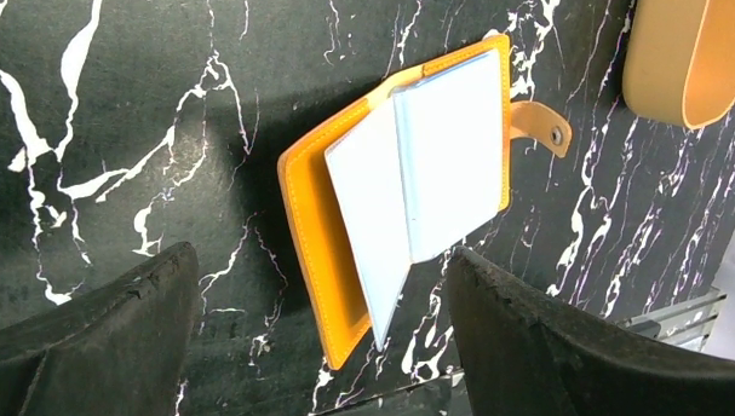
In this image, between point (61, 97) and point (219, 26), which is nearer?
point (61, 97)

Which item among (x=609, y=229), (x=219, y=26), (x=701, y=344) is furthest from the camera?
(x=701, y=344)

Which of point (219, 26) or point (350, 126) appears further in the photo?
point (350, 126)

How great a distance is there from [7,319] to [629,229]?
17.70 inches

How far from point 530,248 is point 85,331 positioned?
0.326 metres

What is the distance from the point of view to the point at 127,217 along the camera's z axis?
0.594 ft

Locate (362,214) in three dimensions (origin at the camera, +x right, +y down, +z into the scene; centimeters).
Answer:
(-0.2, 0.3, 20.8)

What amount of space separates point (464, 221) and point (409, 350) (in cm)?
8.9

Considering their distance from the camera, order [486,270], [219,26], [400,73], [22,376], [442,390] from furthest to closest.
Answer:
1. [442,390]
2. [400,73]
3. [219,26]
4. [486,270]
5. [22,376]

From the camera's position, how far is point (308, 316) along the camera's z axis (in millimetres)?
255

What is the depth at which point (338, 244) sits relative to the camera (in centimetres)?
21.1

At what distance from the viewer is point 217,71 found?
0.184 metres

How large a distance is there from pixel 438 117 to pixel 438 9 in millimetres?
50

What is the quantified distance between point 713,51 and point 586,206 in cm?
14.2

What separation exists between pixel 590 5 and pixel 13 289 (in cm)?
32.3

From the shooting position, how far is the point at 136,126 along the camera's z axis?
172 millimetres

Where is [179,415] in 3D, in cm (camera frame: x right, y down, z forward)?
(-8.3, 9.1, 22.7)

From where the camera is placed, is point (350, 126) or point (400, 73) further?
point (400, 73)

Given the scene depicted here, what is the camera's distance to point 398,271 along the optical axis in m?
0.251

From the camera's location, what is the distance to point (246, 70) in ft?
0.625

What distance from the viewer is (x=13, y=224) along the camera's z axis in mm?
158

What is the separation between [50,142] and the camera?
0.157 metres

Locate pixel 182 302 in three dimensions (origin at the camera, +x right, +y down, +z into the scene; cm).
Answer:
(-4.7, 2.4, 13.0)
